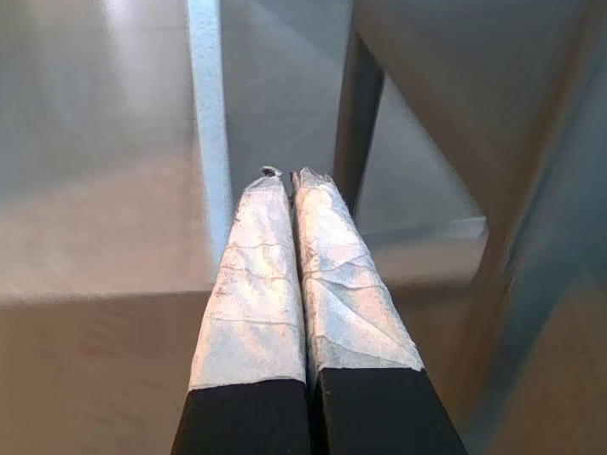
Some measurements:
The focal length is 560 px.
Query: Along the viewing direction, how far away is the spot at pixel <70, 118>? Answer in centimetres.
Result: about 143.5 centimetres
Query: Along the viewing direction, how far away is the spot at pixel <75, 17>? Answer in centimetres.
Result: about 191.7 centimetres
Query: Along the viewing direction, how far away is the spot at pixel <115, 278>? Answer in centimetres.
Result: about 103.0 centimetres
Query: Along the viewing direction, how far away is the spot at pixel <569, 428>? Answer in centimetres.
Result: about 86.7 centimetres
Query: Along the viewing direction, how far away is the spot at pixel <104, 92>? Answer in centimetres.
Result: about 154.3 centimetres
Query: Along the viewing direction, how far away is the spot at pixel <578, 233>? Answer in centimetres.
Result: about 34.5 centimetres
